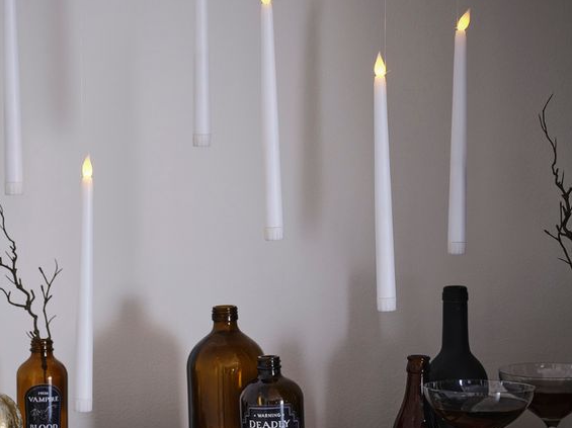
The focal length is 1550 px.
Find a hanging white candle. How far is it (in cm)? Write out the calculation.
Pixel: (383, 194)
Edges: (379, 53), (387, 310)
Apparent span = √((387 - 379)² + (310 - 53)²) = 257 px
Real span ≈ 28.7 cm
Distance from the camera = focal length × real span / apparent span = 1550 × 28.7 / 257 = 173.1 cm
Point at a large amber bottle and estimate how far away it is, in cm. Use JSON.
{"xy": [219, 404], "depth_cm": 183.6}
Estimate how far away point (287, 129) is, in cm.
197.3
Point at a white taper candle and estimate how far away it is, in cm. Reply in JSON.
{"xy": [269, 119], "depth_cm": 175.3}
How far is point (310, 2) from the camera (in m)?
1.970
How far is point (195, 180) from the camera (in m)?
1.969
